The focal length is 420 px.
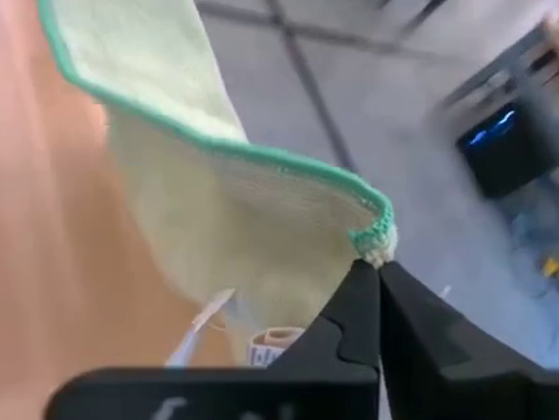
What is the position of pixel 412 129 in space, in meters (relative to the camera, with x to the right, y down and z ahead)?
(0.793, -0.477, 2.445)

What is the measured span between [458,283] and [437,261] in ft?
0.55

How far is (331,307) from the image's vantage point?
76 mm

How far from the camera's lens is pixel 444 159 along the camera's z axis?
8.196 ft

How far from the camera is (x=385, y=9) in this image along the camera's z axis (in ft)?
9.58

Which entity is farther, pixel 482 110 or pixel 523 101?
pixel 482 110

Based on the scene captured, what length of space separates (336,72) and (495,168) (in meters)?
1.14

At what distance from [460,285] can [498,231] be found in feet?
2.16

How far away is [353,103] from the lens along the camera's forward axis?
2.23 metres

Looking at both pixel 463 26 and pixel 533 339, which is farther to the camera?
pixel 463 26

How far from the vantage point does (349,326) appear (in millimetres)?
69

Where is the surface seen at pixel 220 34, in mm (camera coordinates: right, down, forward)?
(-250, -767, 1898)

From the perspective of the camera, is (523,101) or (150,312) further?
(523,101)

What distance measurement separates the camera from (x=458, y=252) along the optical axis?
7.122 ft

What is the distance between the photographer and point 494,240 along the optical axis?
242.2cm

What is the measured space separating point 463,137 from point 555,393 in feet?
9.52

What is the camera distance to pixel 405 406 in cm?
7.0
